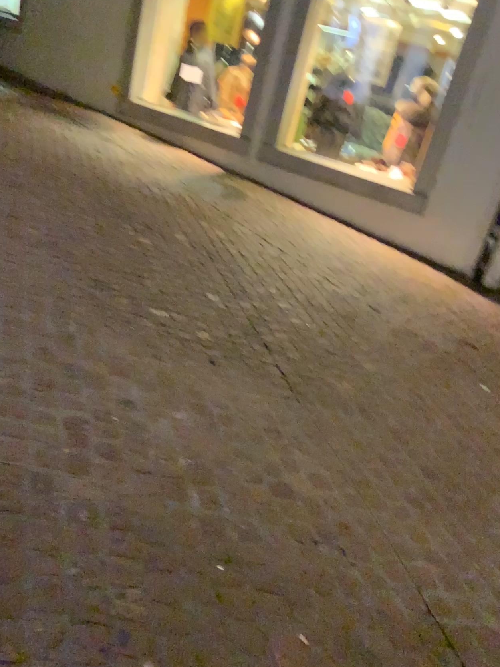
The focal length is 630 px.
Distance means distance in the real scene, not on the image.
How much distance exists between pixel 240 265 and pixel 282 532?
9.20 feet

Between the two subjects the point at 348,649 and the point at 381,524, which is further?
the point at 381,524

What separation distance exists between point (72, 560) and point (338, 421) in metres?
1.60

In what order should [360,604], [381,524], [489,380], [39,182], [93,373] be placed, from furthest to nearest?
[39,182] → [489,380] → [93,373] → [381,524] → [360,604]

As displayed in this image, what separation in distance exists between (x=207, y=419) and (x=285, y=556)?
28.6 inches

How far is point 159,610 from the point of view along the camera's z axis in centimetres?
161

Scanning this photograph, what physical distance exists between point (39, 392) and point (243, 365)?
3.70 feet

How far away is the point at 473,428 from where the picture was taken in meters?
3.50

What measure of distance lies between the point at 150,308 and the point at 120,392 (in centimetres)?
95

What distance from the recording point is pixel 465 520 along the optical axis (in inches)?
102

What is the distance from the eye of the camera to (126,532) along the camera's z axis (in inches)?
71.4

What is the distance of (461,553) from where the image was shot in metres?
2.35

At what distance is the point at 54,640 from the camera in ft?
4.70

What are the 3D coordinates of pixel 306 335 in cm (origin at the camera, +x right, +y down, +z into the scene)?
(34, 1, 385)

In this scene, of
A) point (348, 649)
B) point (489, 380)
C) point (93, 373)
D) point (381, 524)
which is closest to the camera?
point (348, 649)

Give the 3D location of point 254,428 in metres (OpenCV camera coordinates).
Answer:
(0.02, 0.39, 2.62)

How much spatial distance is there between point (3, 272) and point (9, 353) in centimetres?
78

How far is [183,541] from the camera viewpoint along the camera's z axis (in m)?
1.87

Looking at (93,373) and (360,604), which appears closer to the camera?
(360,604)

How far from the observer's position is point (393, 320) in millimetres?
4753

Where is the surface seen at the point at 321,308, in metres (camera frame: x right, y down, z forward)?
(0.49, -0.18, 4.41)

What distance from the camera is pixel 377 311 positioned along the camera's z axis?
4.81m

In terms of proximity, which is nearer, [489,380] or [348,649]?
[348,649]
